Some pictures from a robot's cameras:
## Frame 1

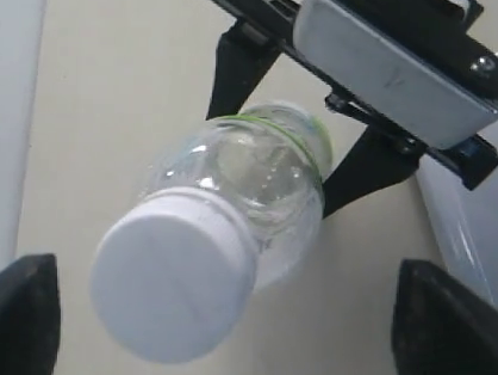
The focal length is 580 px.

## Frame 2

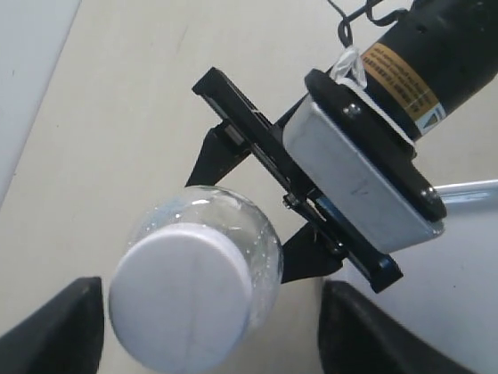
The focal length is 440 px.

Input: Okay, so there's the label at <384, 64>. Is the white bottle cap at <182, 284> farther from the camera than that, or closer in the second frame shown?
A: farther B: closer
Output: B
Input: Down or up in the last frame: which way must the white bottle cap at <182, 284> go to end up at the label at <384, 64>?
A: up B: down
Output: A
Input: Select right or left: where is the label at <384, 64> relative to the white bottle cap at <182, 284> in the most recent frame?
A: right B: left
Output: A
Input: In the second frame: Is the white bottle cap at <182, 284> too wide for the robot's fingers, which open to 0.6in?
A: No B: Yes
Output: B
